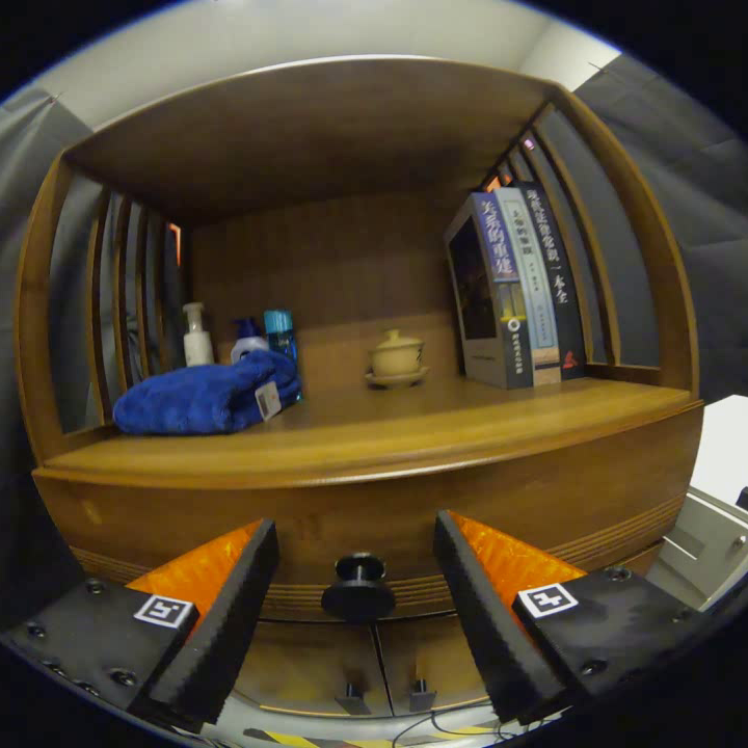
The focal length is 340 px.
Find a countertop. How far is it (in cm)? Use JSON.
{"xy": [404, 431], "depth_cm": 23.8}
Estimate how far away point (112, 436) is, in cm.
32.6
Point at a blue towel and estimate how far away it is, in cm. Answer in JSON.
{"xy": [207, 394], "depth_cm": 29.8}
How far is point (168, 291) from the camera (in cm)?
51.2
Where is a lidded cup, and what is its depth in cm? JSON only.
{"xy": [395, 358], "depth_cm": 46.3}
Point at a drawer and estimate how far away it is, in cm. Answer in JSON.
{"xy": [343, 521], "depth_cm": 17.7}
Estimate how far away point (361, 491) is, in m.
0.176
